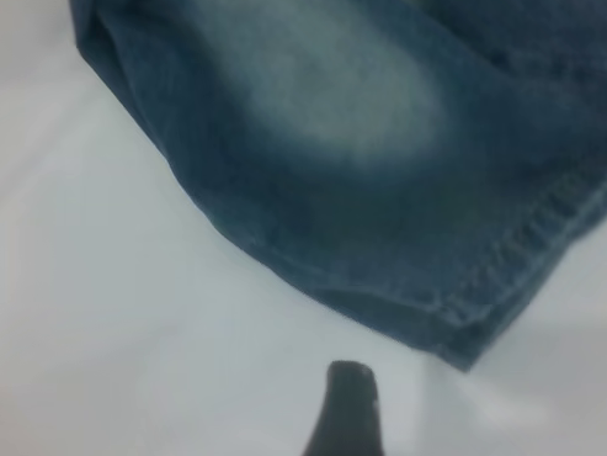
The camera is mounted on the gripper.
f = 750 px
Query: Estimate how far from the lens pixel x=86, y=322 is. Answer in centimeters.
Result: 40.4 cm.
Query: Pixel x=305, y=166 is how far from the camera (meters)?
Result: It's about 0.397 m away.
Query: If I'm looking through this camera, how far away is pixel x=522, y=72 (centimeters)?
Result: Maybe 38.6 cm.
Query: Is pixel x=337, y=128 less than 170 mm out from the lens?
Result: no
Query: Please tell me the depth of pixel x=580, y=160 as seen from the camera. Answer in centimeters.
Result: I'd estimate 36.9 cm.
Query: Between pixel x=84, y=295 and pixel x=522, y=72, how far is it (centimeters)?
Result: Roughly 25.9 cm in a straight line.
